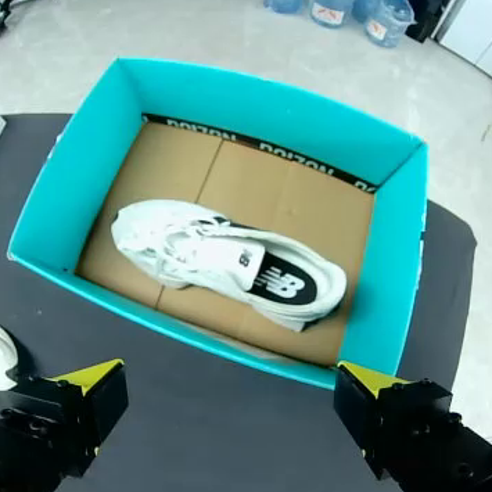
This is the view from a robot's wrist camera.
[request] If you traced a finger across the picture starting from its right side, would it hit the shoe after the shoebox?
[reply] yes
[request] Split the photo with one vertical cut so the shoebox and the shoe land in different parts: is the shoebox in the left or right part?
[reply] right
